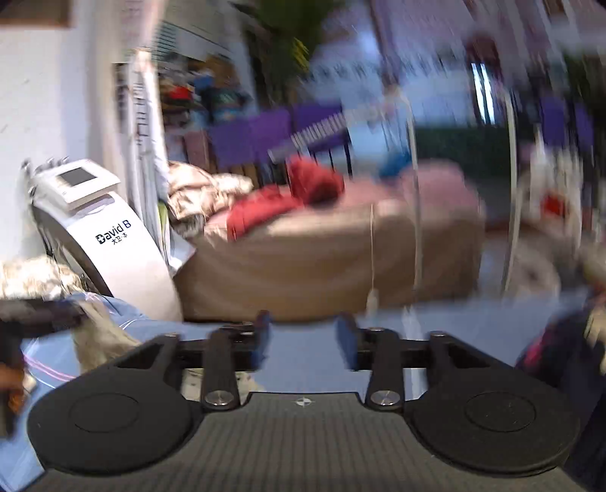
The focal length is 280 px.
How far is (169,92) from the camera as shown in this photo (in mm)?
1514

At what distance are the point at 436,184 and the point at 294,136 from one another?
1152 millimetres

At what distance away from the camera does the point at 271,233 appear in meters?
1.090

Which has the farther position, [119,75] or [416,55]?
[416,55]

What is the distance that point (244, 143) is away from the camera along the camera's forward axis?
191.8 centimetres

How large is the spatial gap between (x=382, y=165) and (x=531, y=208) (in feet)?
2.772

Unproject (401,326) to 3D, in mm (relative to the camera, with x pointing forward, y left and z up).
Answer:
(425, -156, -129)

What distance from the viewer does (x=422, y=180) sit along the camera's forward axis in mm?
1121

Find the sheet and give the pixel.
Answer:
(303,360)

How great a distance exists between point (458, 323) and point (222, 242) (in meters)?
0.974

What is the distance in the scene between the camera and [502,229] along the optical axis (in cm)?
182.3

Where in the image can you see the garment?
(99, 341)

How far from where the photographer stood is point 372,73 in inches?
114.53

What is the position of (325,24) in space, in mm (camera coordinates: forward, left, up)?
(2717, -265, 2774)

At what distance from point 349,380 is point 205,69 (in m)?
2.652

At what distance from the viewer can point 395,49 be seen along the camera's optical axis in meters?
2.707

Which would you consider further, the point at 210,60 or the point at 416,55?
the point at 416,55

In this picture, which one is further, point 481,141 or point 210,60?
point 481,141

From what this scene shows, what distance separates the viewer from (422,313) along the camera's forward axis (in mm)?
441
